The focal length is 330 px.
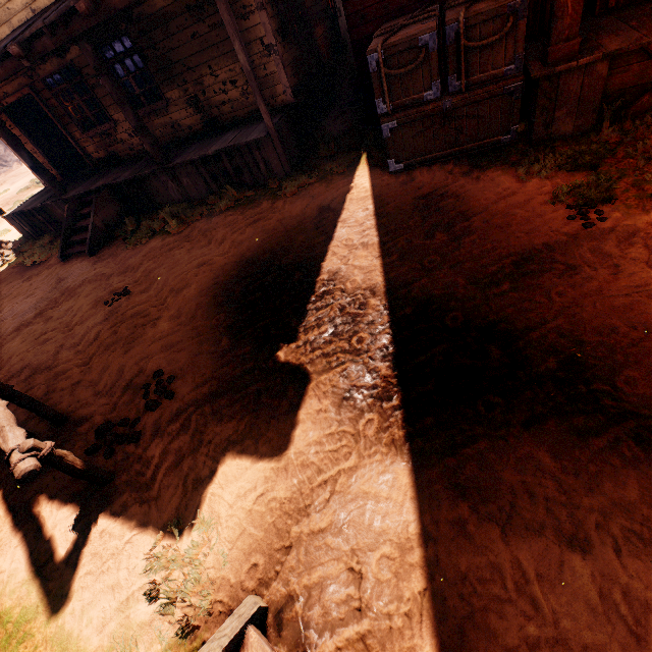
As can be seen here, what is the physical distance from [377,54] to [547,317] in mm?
4461

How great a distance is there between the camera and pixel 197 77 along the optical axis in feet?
25.7

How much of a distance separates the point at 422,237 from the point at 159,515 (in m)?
4.27

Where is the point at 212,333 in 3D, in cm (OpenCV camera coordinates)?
(-156, 10, 448)

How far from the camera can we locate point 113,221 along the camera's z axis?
8625 millimetres

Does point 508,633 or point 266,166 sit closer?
point 508,633

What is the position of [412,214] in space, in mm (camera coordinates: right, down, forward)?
(1276, -1653, 4832)

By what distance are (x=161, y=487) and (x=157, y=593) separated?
0.84 m

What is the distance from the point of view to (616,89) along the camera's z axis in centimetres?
445

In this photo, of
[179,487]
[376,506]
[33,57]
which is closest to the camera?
[376,506]

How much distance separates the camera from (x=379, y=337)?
3.48 metres

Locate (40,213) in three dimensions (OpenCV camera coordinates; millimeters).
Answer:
(-8971, -3534, 10234)

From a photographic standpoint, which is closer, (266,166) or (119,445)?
(119,445)

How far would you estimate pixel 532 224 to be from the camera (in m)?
3.87

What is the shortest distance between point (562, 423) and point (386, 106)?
5.12 meters

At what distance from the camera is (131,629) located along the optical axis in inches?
94.2

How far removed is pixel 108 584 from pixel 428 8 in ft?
28.2

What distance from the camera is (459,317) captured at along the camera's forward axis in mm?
3301

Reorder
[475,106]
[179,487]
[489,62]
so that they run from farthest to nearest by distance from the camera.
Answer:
[475,106] > [489,62] > [179,487]

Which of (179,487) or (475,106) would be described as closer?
(179,487)

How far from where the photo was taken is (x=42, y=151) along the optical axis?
10508 mm

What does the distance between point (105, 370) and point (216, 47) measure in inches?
291

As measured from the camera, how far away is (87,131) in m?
9.65
